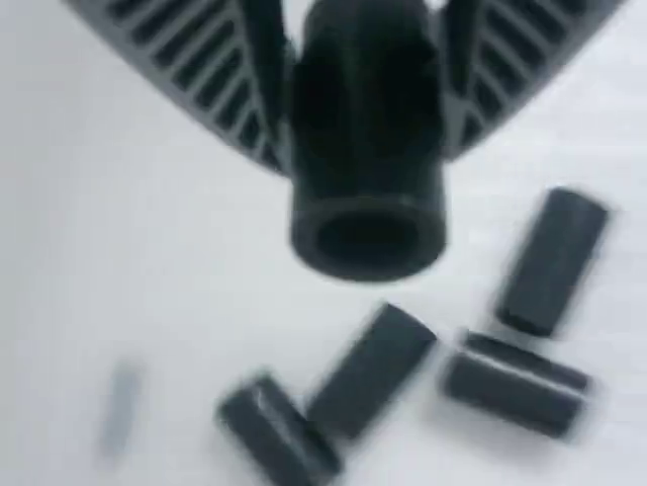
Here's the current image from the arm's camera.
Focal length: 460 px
<question>How far is the surface at <267, 129> from me, looking through this camera, in m? Return JSON.</question>
<answer>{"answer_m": 0.116}</answer>
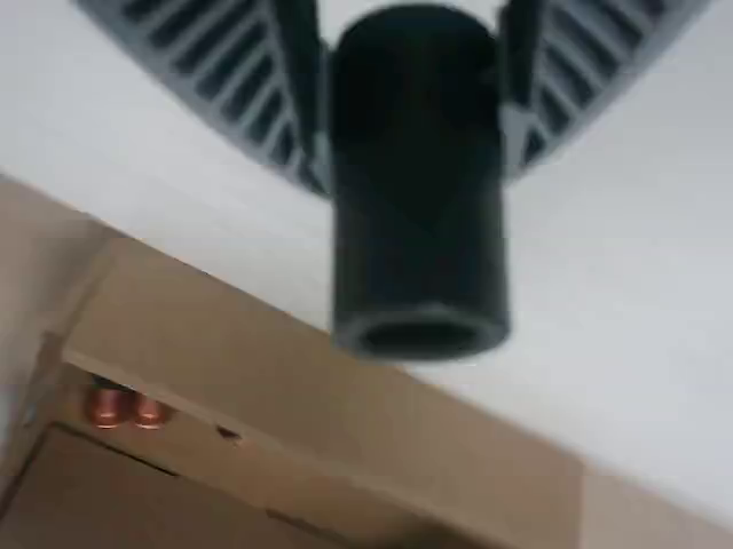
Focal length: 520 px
<question>How far is the surface at <426, 191> from me, looking through this camera, in m? Return JSON.</question>
<answer>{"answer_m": 0.076}</answer>
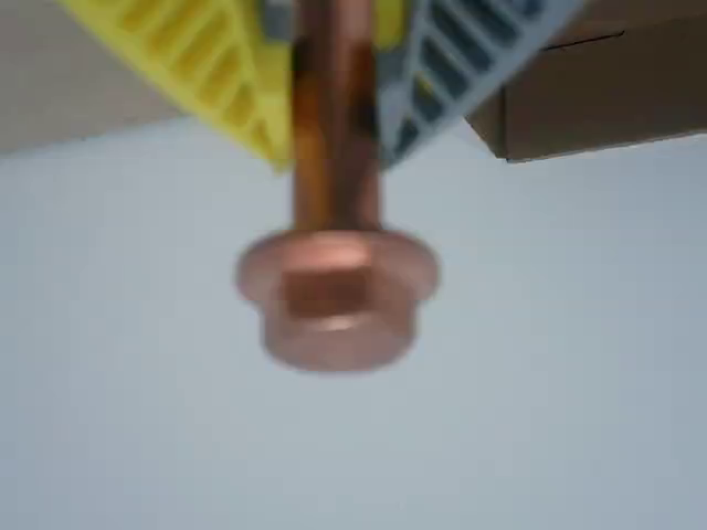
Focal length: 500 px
<question>How far is the surface at <407, 499> from me, looking through this camera, in m? Return JSON.</question>
<answer>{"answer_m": 0.390}</answer>
